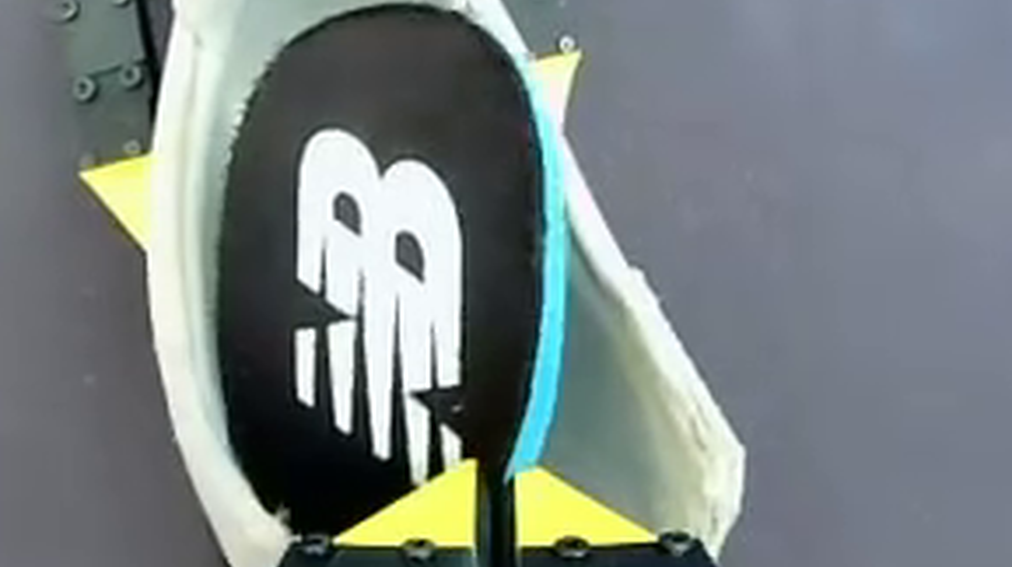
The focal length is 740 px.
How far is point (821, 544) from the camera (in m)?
0.193
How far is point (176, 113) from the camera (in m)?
0.118
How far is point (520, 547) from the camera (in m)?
0.088
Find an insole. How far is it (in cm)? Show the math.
Pixel: (393, 183)
Endpoints: (218, 267), (562, 267)
Size in the image = 562 - 218 = 344 px
Physical size: about 5.6 cm
Distance from the camera = focal length * physical size / size in the image = 740 * 5.6 / 344 = 12.0 cm
